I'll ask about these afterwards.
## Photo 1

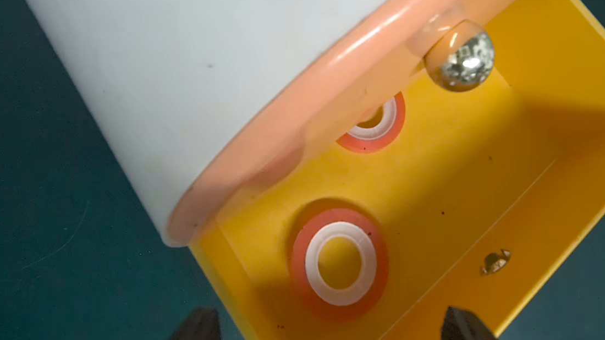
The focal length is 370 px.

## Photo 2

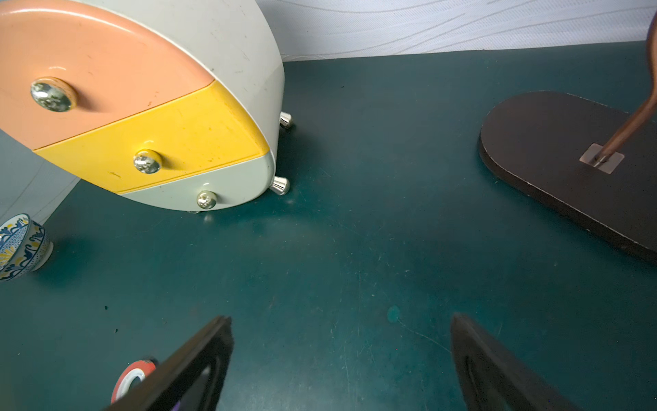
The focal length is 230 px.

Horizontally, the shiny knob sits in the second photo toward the left.
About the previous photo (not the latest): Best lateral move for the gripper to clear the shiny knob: left.
